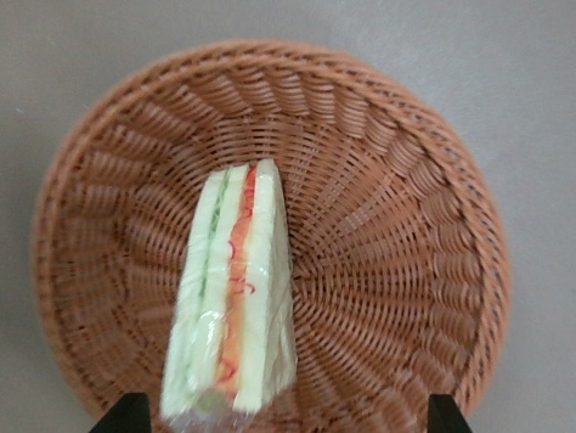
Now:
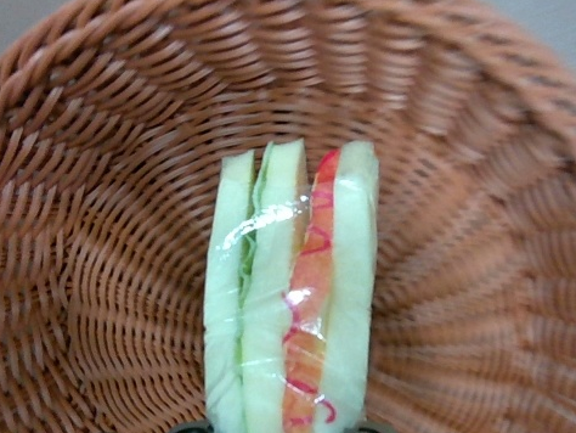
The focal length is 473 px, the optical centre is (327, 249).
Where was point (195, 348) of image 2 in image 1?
hidden
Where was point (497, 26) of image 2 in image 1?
[373, 76]
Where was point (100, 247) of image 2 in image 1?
[146, 226]
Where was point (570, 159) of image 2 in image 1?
[425, 149]
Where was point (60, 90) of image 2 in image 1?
[123, 127]
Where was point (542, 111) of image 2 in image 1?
[403, 123]
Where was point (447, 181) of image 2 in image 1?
[367, 168]
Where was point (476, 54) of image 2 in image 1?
[363, 92]
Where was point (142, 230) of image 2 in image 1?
[174, 212]
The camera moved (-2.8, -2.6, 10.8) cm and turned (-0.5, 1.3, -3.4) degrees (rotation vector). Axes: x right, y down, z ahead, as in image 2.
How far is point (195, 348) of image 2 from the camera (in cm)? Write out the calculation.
In image 1: hidden, so can't triangulate
Depth ≈ 22.8 cm
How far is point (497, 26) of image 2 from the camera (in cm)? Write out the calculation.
In image 1: (373, 76)
Lens distortion: small
With the camera's turn undone = (373, 76) rotated by (0.5, -1.3, 3.4) degrees = (373, 74)
Disparity in x = 373 − 497 = -124 px
Pixels from centre = 373 − 327 = 46 px
Depth = (focal length × move right − pixels from centre × move ahead) / disparity = (473 × (-2.8) − 46 × 10.8) / (-124) = (-1324.4 − 496.8) / (-124) = -1821.2 / (-124) = 14.7 cm
